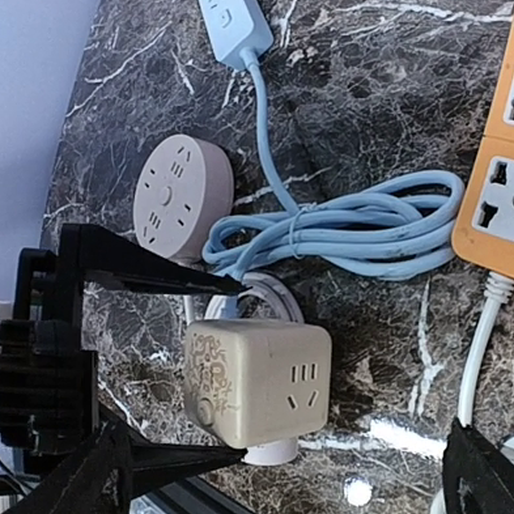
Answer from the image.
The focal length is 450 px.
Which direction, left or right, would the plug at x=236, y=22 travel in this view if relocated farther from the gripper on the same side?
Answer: Left.
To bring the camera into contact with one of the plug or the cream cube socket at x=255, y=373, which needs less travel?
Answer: The cream cube socket.
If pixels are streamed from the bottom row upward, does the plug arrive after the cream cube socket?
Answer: Yes.
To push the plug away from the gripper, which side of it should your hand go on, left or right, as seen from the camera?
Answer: Right.
